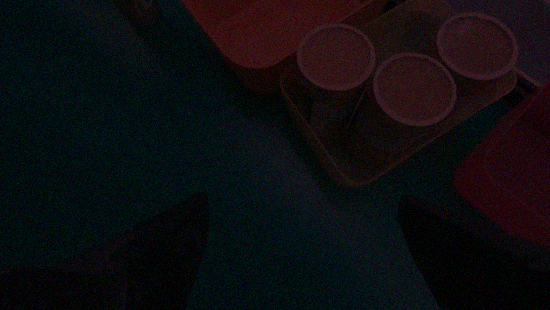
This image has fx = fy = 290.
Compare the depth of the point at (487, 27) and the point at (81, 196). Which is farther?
point at (81, 196)
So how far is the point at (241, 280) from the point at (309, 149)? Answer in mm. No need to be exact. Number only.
149
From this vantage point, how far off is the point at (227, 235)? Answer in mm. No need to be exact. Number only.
293
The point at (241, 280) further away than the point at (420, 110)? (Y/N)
Y
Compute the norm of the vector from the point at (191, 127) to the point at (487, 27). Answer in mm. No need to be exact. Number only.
290
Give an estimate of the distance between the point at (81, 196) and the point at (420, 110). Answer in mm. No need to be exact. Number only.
340
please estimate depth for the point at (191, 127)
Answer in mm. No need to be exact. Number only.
329
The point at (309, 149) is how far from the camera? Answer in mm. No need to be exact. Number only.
315
